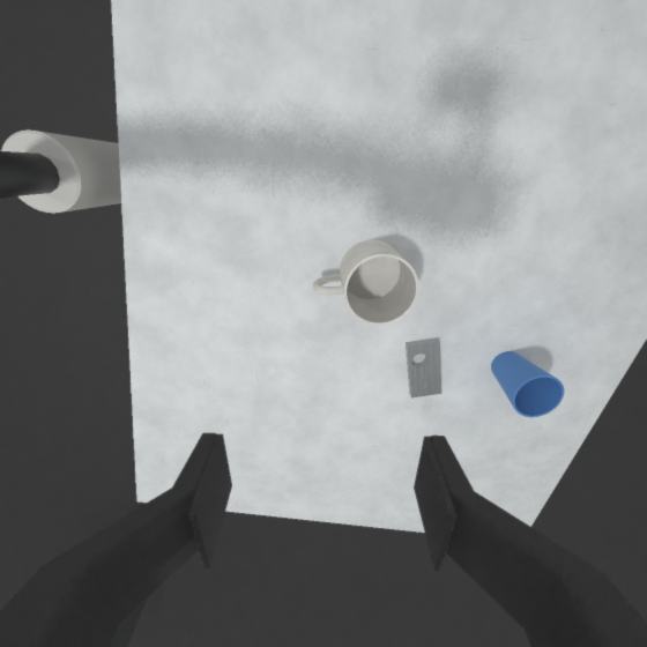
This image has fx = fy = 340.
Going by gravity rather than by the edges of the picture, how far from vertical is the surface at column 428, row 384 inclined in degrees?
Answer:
approximately 90 deg
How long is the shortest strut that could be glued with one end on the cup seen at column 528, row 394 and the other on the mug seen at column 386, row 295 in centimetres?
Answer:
approximately 19.2 centimetres
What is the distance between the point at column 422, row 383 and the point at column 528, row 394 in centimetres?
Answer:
approximately 15.2 centimetres
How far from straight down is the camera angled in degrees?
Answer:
approximately 24 deg
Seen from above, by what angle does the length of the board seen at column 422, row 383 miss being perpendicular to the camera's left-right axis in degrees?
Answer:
approximately 7 deg
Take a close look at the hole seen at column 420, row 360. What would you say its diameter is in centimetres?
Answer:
approximately 2.4 centimetres
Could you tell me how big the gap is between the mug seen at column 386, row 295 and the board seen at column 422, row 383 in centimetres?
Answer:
approximately 8.3 centimetres
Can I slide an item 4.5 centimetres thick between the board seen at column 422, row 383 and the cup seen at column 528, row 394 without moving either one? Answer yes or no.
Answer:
yes
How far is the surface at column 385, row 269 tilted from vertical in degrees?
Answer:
approximately 90 deg
